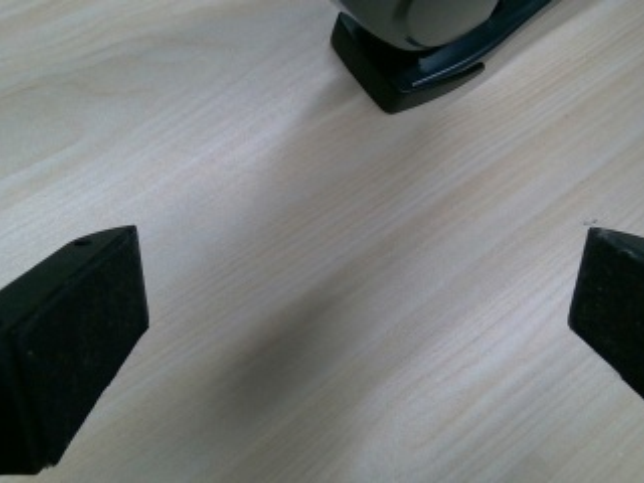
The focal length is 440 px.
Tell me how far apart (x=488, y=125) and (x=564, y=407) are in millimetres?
117

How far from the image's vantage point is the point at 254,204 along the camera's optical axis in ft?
0.546

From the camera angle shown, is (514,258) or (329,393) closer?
(329,393)

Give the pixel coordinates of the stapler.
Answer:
[425, 49]

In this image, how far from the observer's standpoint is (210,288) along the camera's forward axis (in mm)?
157

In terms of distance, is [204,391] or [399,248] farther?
[399,248]

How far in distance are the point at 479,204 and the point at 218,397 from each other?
0.125m

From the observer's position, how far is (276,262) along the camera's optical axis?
0.162 meters

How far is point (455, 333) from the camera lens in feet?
0.537

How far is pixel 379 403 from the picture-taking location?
0.154 meters

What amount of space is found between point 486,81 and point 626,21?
88mm

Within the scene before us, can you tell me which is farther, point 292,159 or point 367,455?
point 292,159

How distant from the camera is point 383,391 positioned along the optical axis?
15.5 centimetres

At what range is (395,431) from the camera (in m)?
0.152

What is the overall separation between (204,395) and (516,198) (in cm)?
14.3

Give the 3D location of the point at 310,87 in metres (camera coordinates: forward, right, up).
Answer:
(0.182, -0.005, 0.064)

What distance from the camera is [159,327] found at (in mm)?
151

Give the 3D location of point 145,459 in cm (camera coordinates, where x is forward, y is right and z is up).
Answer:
(14.1, -5.7, -7.1)
